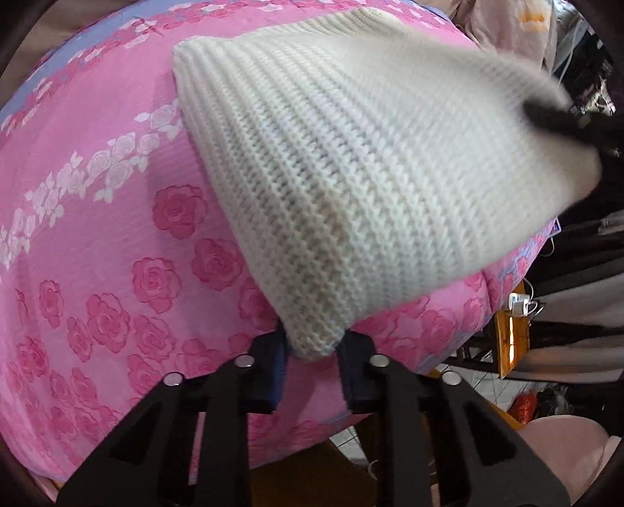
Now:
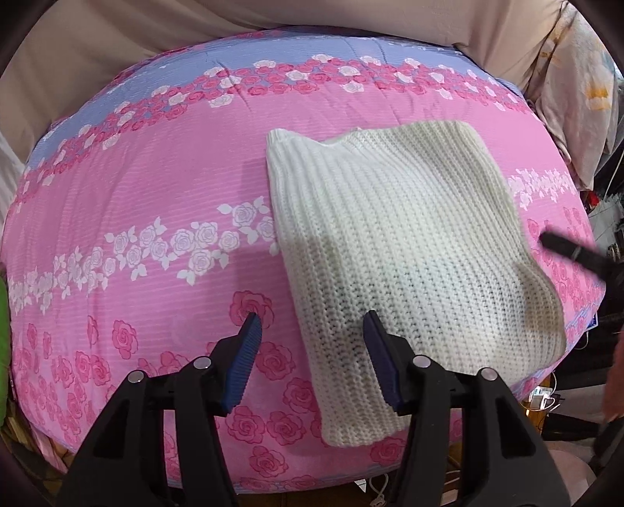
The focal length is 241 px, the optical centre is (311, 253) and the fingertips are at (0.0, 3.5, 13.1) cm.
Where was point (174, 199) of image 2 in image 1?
[90, 129]
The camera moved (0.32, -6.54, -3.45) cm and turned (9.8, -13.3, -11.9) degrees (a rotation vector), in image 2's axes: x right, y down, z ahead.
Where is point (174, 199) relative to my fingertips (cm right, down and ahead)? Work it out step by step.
Same point in image 1: (90, 129)
Lens distortion: too large to triangulate
Estimated depth: about 21.8 cm
Right of the camera: about -14.3 cm
Down from the camera: about -5.7 cm
From the fingertips = (right, down, depth) - fingertips = (-14.3, -5.7, 21.8) - (0.0, 3.5, 13.1) = (-14.3, -9.2, 8.7) cm
Between the fingers? no
